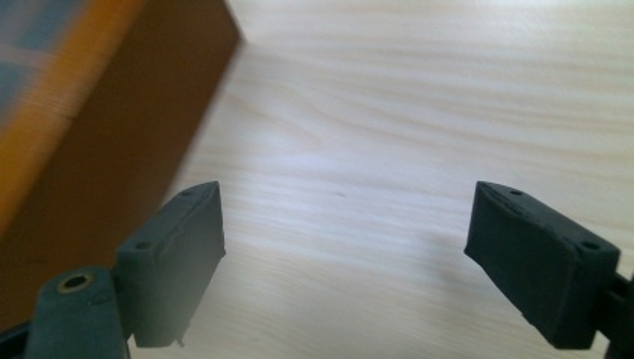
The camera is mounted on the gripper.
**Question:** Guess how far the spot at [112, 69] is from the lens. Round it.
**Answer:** 0.12 meters

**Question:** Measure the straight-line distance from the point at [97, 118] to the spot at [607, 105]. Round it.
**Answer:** 0.20 meters

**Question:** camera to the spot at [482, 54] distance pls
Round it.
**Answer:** 0.15 meters

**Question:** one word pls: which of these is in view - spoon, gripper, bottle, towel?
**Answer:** Gripper

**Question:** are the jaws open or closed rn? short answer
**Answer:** Open, nothing between them

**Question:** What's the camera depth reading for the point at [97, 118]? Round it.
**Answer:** 0.12 meters

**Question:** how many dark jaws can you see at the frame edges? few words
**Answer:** Two jaws

